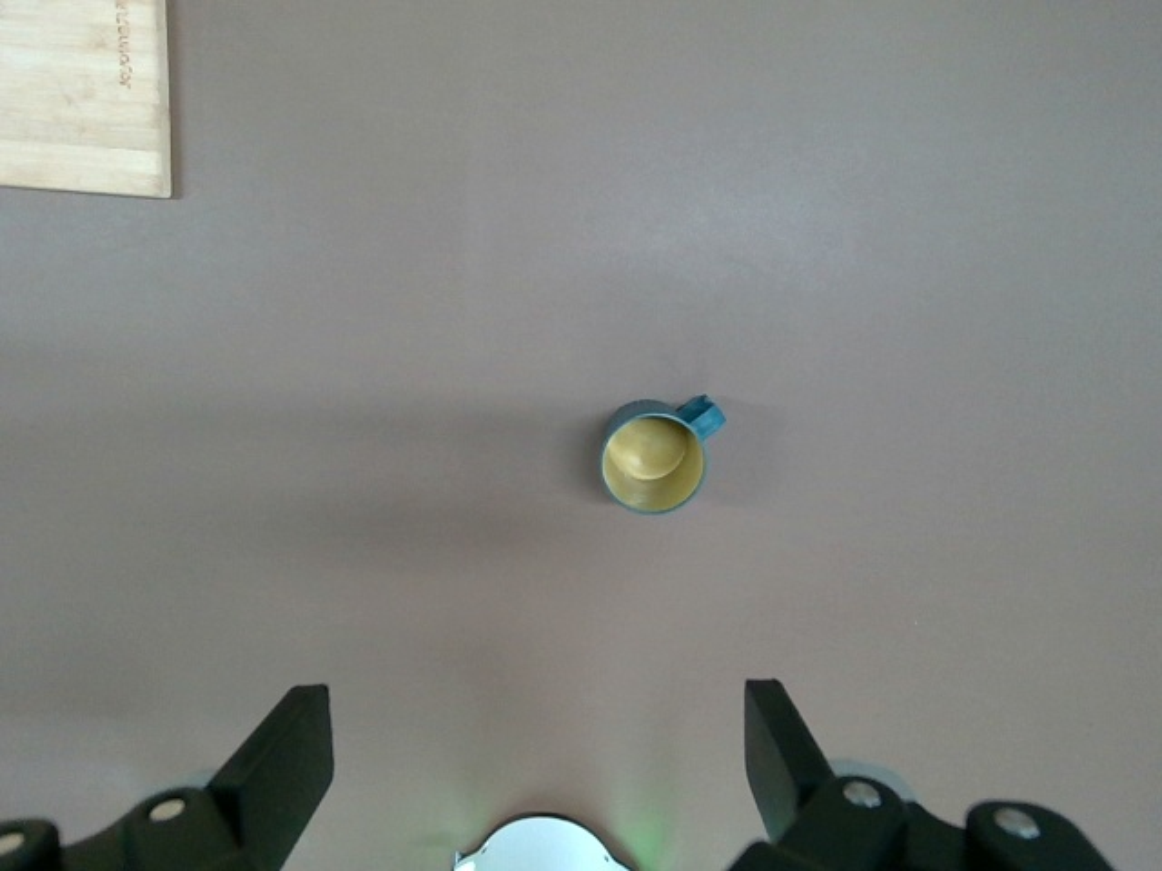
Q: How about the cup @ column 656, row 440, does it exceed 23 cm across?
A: no
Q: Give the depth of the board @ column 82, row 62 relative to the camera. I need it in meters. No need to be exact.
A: about 0.58 m
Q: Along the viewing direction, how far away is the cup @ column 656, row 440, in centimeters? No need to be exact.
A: about 62 cm
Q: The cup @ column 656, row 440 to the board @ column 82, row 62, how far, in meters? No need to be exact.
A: about 0.58 m
